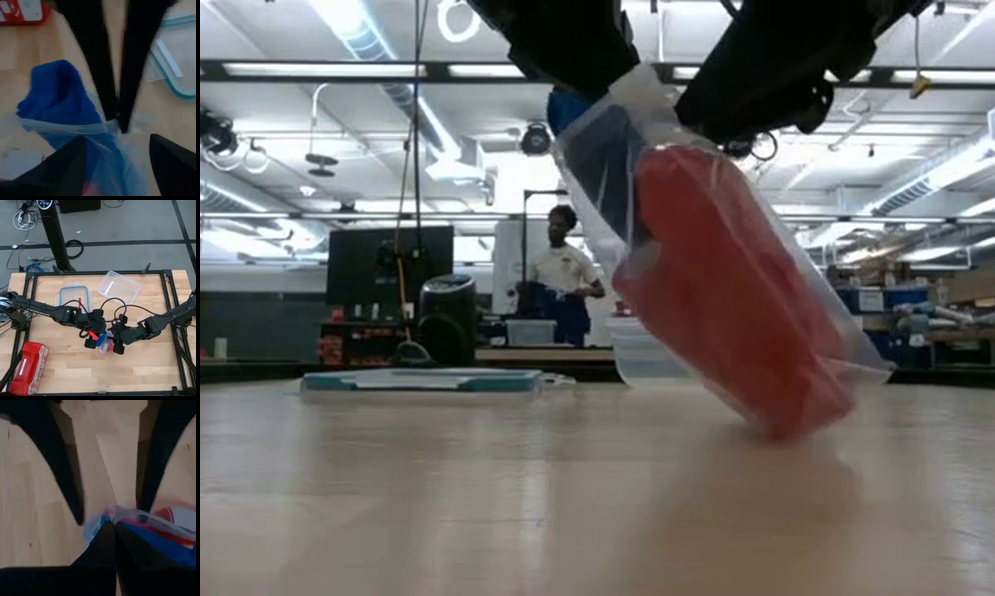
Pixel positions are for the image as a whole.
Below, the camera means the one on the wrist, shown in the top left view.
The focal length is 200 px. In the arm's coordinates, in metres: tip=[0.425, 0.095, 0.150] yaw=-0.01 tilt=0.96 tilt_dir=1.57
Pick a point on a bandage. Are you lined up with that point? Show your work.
Bandage: pixel (66, 105)
Spot straight below the gripper: (110, 195)
Error right in the picture ≈ -0.033 m
Error up in the picture ≈ 0.028 m
Picture right, in the arm's axes = (cos(yaw), sin(yaw)) = (cos(-0.01), sin(-0.01)) = (1.000, -0.010)
Picture up, in the arm's axes = (-sin(yaw), cos(yaw)) = (0.010, 1.000)
Move = error right × picture right + error up × picture up = -0.033 × (1.000, -0.010) + 0.028 × (0.010, 1.000) = (-0.033, 0.028) m
New position = tip + move = (0.425, 0.095) + (-0.033, 0.028) = (0.392, 0.123) m
Distance to move = √((-0.033)² + 0.028²) = 0.043 m
Lined up (within 0.02 m)? 0.043 ≥ 0.02, so no
